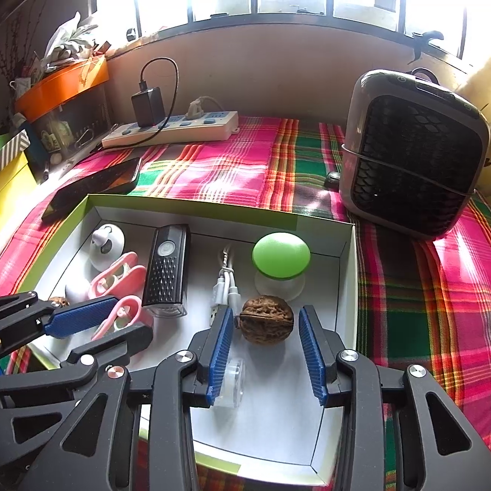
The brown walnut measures 0.03 m across.
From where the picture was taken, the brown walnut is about 0.11 m away.
